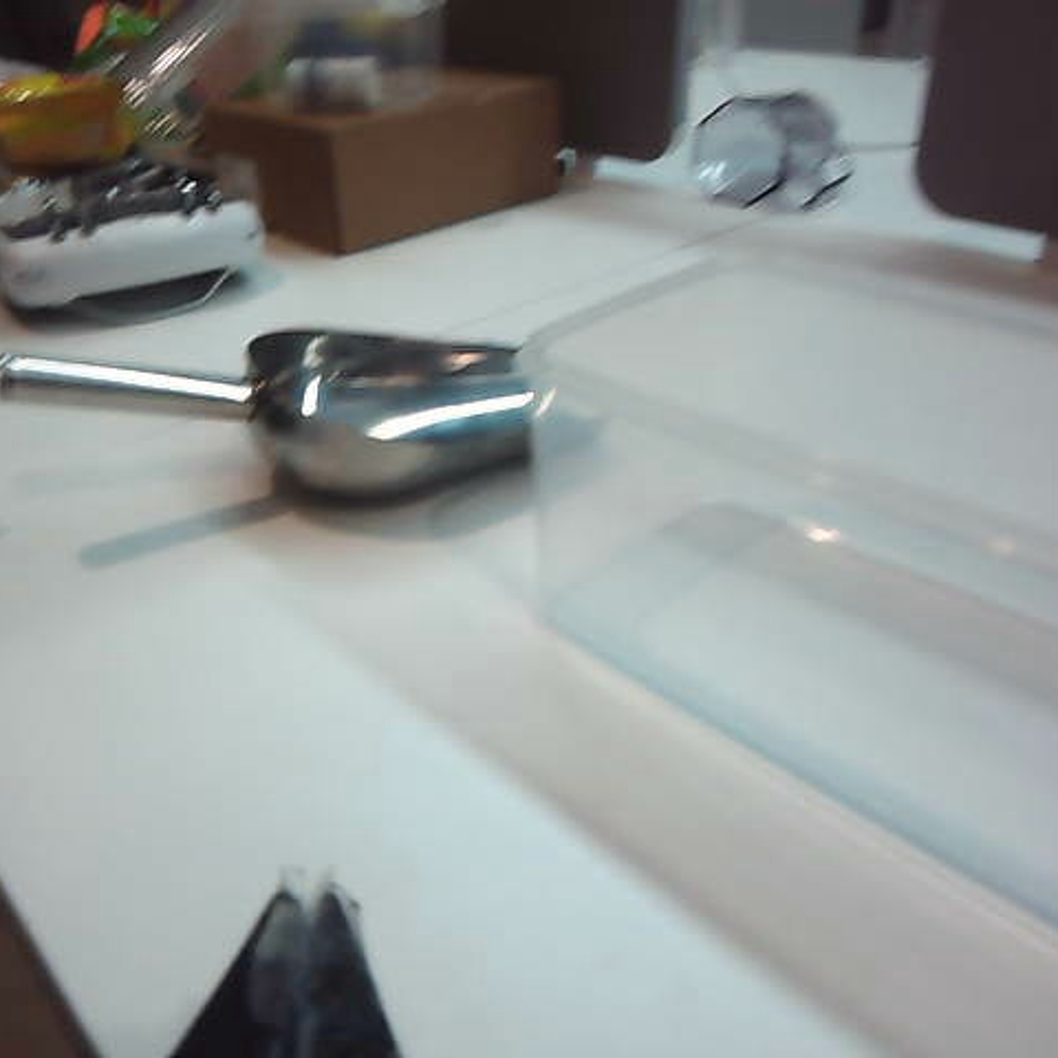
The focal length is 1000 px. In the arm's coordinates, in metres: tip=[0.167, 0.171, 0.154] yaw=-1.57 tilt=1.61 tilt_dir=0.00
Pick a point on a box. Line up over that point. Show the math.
Box: pixel (823, 574)
Spot straight below the gripper: below the image
Error right in the image ≈ 0.150 m
Error up in the image ≈ 0.250 m
Image right, in the arm's axes = (cos(yaw), sin(yaw)) = (cos(-1.57), sin(-1.57)) = (0.001, -1.000)
Image up, in the arm's axes = (-sin(yaw), cos(yaw)) = (1.000, 0.001)
Move = error right · image right + error up · image up = 0.150 · (0.001, -1.000) + 0.250 · (1.000, 0.001) = (0.250, -0.150) m
Goal = tip + move = (0.167, 0.171) + (0.250, -0.150) = (0.417, 0.021) m
Distance to move = √(0.250² + (-0.150)²) = 0.292 m
Lined up to begin with (within 0.02 m)? 0.292 ≥ 0.02, so no
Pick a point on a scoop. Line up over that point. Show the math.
Scoop: pixel (382, 408)
Spot straight below the gripper: below the image
Error right in the image ≈ -0.010 m
Error up in the image ≈ 0.321 m
Image right, in the arm's axes = (cos(yaw), sin(yaw)) = (cos(-1.57), sin(-1.57)) = (0.001, -1.000)
Image up, in the arm's axes = (-sin(yaw), cos(yaw)) = (1.000, 0.001)
Move = error right · image right + error up · image up = -0.010 · (0.001, -1.000) + 0.321 · (1.000, 0.001) = (0.321, 0.010) m
Goal = tip + move = (0.167, 0.171) + (0.321, 0.010) = (0.488, 0.181) m
Distance to move = √(0.321² + 0.010²) = 0.321 m
Lined up to begin with (within 0.02 m)? 0.321 ≥ 0.02, so no
